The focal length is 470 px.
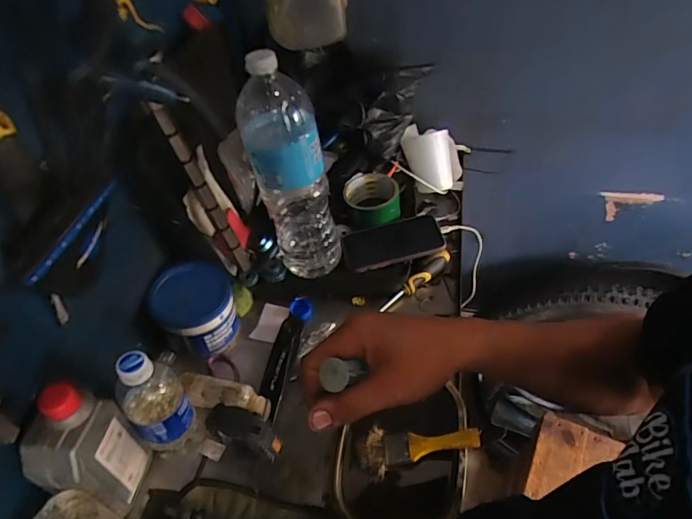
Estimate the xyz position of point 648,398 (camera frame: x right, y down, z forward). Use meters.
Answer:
(0.272, 0.124, 0.391)

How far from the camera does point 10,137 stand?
1.278ft

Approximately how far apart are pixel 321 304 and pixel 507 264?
66.2 centimetres

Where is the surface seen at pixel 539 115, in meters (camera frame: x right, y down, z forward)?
(0.365, -0.270, 0.870)

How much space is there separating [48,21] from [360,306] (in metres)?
0.51

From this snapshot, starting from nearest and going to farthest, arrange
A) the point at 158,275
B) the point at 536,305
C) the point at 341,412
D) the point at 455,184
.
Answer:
1. the point at 341,412
2. the point at 158,275
3. the point at 455,184
4. the point at 536,305

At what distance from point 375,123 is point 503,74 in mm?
231

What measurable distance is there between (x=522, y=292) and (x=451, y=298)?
2.010 feet

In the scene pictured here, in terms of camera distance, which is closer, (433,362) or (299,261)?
(433,362)

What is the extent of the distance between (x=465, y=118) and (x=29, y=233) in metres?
0.72

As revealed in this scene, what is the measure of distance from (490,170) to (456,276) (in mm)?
344

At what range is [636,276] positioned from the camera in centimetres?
110.5

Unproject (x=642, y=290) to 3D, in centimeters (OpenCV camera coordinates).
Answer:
(64.4, 6.7, 95.9)

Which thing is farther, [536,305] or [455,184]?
[536,305]

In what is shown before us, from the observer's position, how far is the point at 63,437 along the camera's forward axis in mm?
434

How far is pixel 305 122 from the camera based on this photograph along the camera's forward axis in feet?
1.79

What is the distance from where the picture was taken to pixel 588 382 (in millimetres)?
380

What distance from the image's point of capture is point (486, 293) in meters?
1.28

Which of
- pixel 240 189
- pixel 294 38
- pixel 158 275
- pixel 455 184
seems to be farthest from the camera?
pixel 455 184

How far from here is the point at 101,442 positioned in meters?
0.47

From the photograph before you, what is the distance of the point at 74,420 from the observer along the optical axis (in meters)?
0.45

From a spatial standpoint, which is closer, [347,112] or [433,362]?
[433,362]

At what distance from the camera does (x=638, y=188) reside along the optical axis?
0.97 metres
